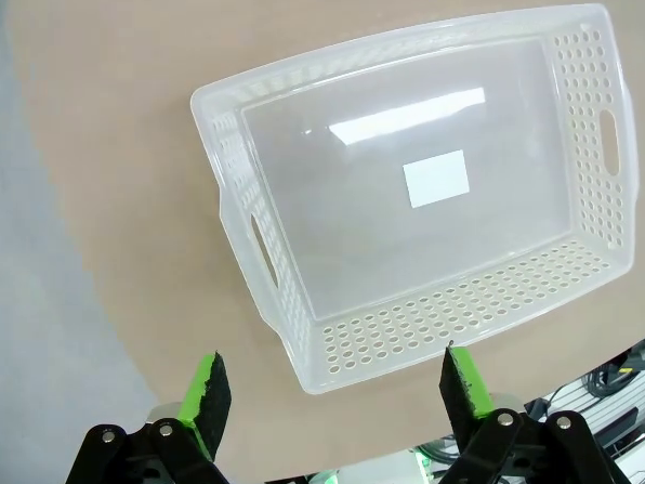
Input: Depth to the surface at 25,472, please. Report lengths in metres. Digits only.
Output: 1.570
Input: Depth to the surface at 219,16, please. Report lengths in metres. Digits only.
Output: 0.242
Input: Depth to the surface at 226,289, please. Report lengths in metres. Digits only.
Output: 0.316
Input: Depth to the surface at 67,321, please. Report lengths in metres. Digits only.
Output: 1.246
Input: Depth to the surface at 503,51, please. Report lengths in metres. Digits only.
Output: 0.262
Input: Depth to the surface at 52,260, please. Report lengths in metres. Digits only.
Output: 1.163
